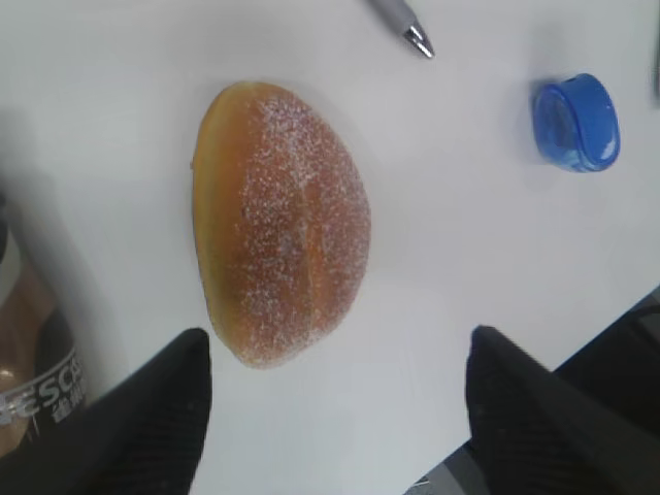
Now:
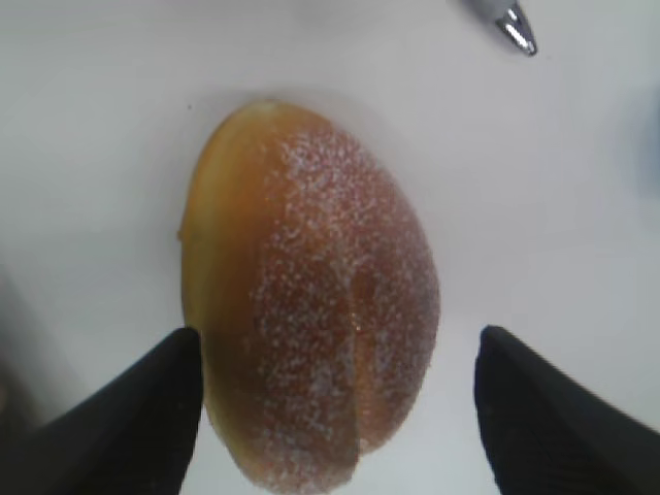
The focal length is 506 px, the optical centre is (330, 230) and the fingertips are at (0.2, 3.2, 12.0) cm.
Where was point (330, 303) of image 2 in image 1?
[290, 195]
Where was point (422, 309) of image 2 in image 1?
[354, 215]
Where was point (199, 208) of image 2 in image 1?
[205, 144]
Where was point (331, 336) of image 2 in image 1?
[291, 216]
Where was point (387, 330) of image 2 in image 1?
[329, 223]
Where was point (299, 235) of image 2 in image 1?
[270, 154]
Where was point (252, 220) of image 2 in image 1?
[240, 146]
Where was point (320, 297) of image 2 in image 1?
[283, 191]
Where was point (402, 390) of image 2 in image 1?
[342, 271]
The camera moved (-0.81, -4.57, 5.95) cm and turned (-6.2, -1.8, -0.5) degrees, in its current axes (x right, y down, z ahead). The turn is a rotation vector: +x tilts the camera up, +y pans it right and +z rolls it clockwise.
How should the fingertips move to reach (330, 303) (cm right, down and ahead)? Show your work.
Match in image 1: (290, 195)
Lens distortion: small
Without the rotation = (290, 195) rotated by (6.2, 1.8, 0.5) degrees = (306, 139)
Parallax in y = 139 − 303 = -164 px
Pixels from centre = 139 − 230 = -91 px
Depth = (focal length × move down − pixels from centre × move ahead) ÷ parallax = (506 × (-4.57) − (-91) × 5.95) ÷ (-164) = (-2312.42 − (-541.45)) ÷ (-164) = -1770.97 ÷ (-164) = 10.8 cm
Right of the camera = (x − centre x) × depth ÷ focal length = (330 − 330) × 10.8 ÷ 506 = 0.0 cm
Down from the camera = (y − centre y) × depth ÷ focal length = (303 − 230) × 10.8 ÷ 506 = 1.6 cm
Offset = (right, down, depth) − fingertips = (0.0, 1.6, 10.8) − (0.2, 3.2, 12.0) = (-0.2, -1.6, -1.2) cm
Between the fingers? no
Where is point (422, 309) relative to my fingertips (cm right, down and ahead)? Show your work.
Match in image 1: (354, 215)
Lens distortion: small
Without the rotation = (354, 215) rotated by (6.2, 1.8, 0.5) degrees = (371, 160)
Parallax in y = 160 − 309 = -149 px
Pixels from centre = 160 − 230 = -70 px
Depth = (focal length × move down − pixels from centre × move ahead) ÷ parallax = (506 × (-4.57) − (-70) × 5.95) ÷ (-149) = (-2312.42 − (-416.5)) ÷ (-149) = -1895.92 ÷ (-149) = 12.7 cm
Right of the camera = (x − centre x) × depth ÷ focal length = (422 − 330) × 12.7 ÷ 506 = 2.3 cm
Down from the camera = (y − centre y) × depth ÷ focal length = (309 − 230) × 12.7 ÷ 506 = 2.0 cm
Offset = (right, down, depth) − fingertips = (2.3, 2.0, 12.7) − (0.2, 3.2, 12.0) = (2.1, -1.2, 0.7) cm
Between the fingers? maybe
